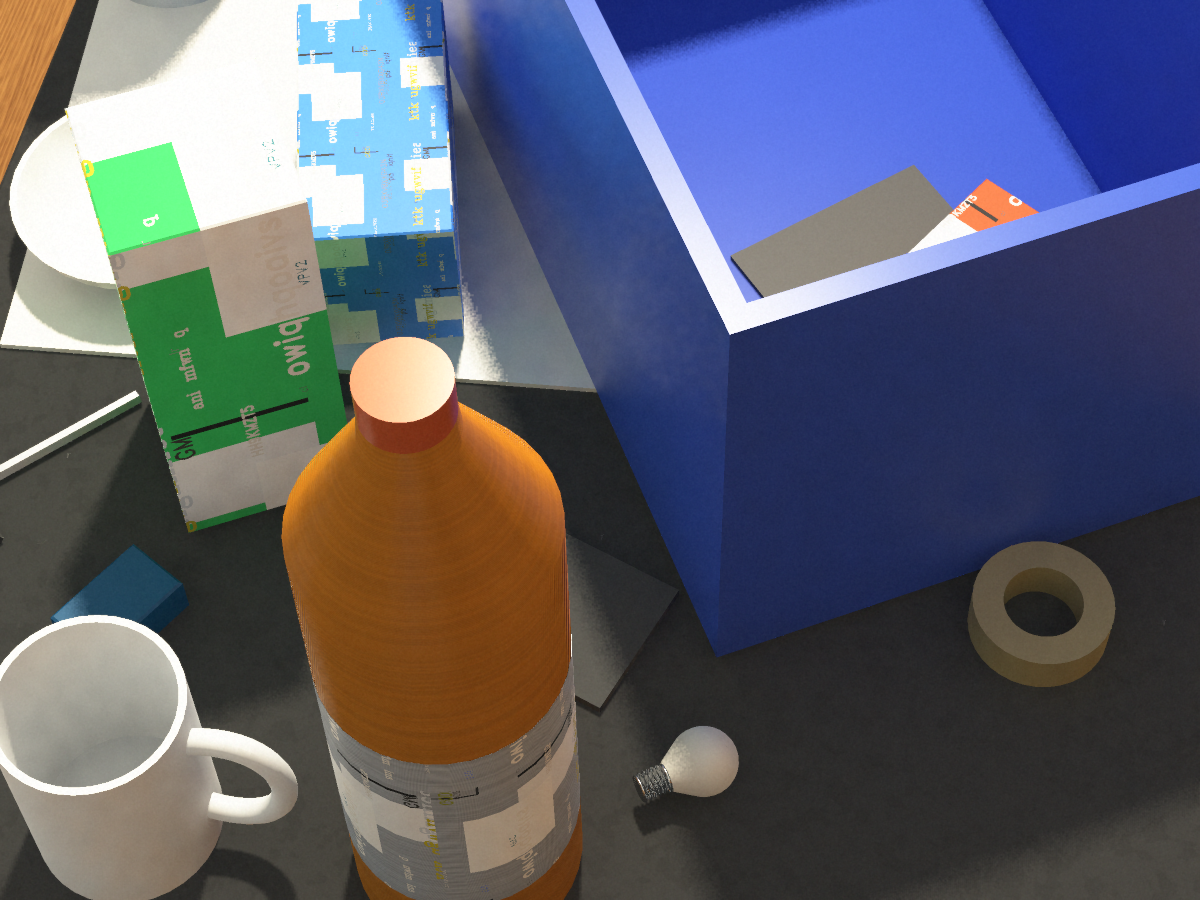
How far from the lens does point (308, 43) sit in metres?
1.111

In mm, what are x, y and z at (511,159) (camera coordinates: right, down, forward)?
(-39, -128, 1124)

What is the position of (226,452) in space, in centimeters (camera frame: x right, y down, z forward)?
(-15.0, 0.1, 102.3)

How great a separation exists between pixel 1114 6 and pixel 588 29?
275mm

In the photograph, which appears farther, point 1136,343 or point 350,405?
point 350,405

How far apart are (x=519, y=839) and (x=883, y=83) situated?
1.490ft

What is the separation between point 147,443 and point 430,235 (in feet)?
0.508

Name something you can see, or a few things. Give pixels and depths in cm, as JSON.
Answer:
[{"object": "bulb", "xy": [692, 766], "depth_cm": 97.4}, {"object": "mug", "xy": [102, 730], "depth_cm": 100.0}]

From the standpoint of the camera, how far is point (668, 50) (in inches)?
47.30

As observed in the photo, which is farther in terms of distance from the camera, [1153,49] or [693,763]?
[1153,49]

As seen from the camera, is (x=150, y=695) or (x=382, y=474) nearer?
(x=382, y=474)

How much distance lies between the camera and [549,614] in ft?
2.611

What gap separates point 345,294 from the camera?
1.083m

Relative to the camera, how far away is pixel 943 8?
1.213 m

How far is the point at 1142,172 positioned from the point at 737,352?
324mm

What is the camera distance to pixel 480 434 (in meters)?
0.756

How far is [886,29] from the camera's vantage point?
1206 mm

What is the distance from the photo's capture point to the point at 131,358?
111.5 centimetres
